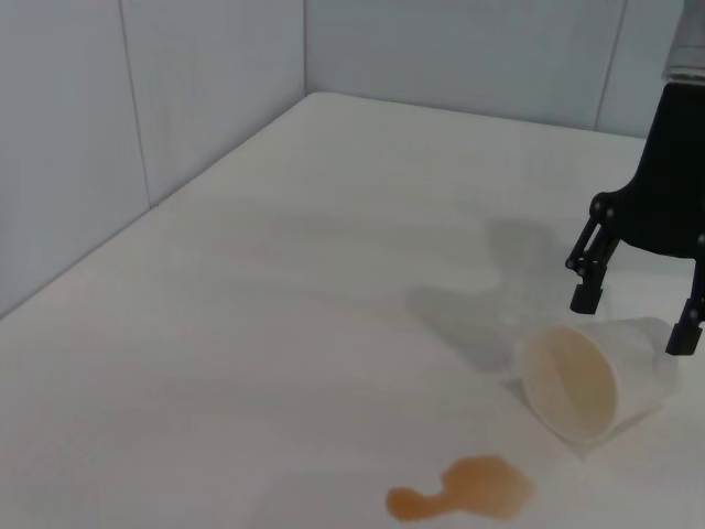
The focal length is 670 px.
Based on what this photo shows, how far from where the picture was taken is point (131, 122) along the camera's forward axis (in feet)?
1.96

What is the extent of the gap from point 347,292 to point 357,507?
0.684 feet

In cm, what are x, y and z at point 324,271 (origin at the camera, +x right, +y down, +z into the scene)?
(-1.8, 0.4, 57.4)

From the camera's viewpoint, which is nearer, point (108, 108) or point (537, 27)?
point (108, 108)

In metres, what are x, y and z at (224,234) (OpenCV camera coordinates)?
(-0.112, -0.031, 0.620)

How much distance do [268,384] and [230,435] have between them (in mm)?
50

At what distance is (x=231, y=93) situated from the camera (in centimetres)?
76.1

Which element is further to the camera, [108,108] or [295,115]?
[295,115]

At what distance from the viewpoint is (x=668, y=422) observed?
440 millimetres

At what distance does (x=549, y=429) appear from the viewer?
430 mm

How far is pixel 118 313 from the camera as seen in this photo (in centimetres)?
51.0

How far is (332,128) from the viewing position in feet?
2.81

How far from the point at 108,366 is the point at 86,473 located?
0.09m

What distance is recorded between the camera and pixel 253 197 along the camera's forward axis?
68.3 cm

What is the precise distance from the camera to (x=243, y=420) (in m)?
0.42

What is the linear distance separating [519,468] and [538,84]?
61.8 cm

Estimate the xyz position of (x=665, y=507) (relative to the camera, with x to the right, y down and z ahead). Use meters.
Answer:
(0.181, 0.136, 0.383)

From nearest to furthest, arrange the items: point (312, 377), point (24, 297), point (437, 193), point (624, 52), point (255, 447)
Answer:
point (255, 447), point (312, 377), point (24, 297), point (437, 193), point (624, 52)

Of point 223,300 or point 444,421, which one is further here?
point 223,300

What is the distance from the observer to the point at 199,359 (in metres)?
0.47

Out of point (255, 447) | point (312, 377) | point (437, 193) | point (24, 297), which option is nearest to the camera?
point (255, 447)

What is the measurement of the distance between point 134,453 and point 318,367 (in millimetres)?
133

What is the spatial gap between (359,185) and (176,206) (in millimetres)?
193
